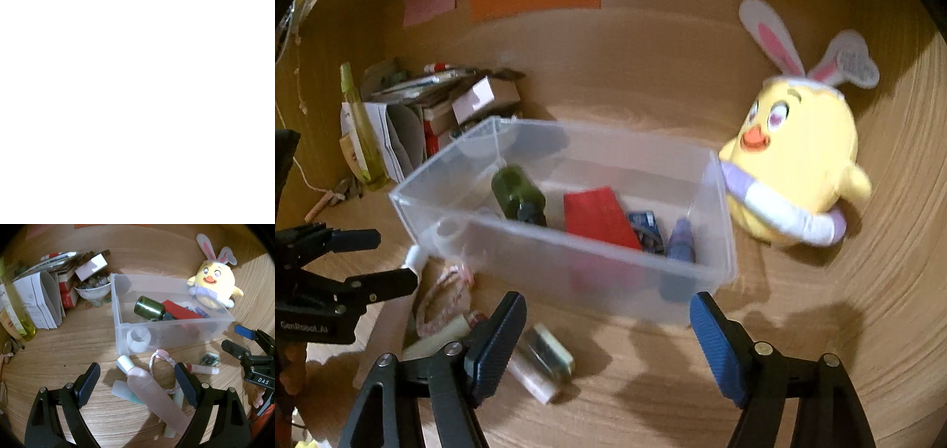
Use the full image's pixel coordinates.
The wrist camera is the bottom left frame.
- nearer the camera? the white cap at x=124, y=362 or the pink bottle at x=151, y=389
a) the pink bottle
b) the white cap
- a)
- how wide the white cap at x=124, y=362 is?
- 23 millimeters
